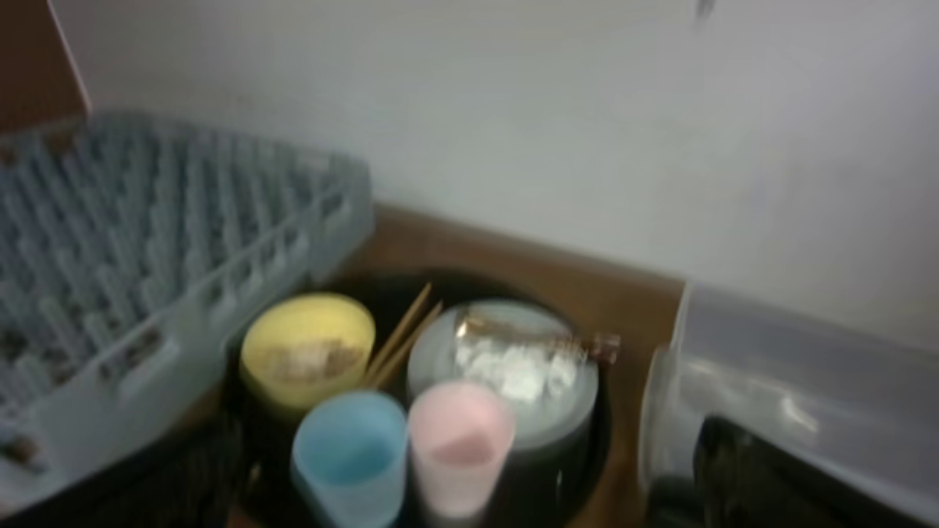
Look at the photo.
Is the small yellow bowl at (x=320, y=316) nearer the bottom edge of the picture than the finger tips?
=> No
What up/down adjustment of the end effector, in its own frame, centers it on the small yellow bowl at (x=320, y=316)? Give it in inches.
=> 7.4 inches down
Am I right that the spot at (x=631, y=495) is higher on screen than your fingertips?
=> No
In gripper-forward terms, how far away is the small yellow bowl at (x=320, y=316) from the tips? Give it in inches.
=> Approximately 14.1 inches
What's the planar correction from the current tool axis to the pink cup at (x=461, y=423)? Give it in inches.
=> 0.2 inches left; 7.8 inches down
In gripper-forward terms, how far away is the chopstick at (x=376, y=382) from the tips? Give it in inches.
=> Approximately 12.1 inches
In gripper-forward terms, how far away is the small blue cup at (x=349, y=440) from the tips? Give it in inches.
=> Approximately 7.8 inches
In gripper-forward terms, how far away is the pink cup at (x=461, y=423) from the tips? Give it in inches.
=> Approximately 8.5 inches
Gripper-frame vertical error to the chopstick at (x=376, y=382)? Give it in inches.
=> 9.1 inches down
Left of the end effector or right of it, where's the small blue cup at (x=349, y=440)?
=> Left
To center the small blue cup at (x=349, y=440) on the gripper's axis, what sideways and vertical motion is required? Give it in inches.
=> 3.5 inches left; 7.8 inches down
